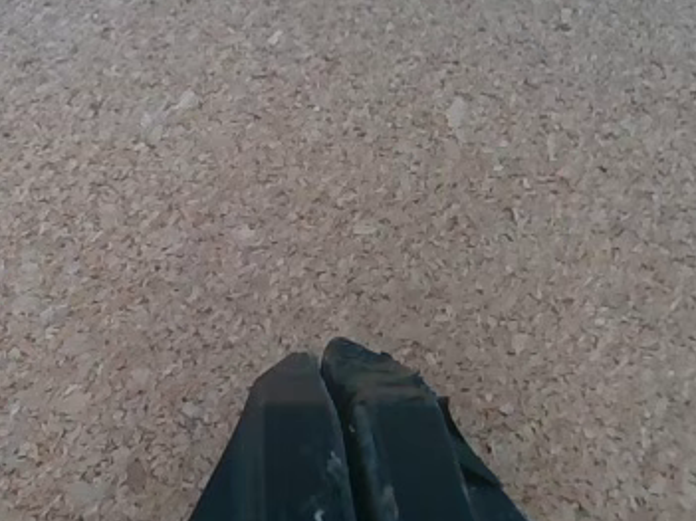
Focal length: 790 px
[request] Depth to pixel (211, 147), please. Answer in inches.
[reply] 5.4 inches
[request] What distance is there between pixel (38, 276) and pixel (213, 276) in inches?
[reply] 1.1 inches
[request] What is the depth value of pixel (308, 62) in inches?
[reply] 6.0 inches
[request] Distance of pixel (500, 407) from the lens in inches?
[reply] 4.1 inches
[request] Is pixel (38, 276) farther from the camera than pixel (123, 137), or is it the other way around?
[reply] pixel (123, 137)
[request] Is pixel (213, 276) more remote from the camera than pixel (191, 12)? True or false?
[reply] false
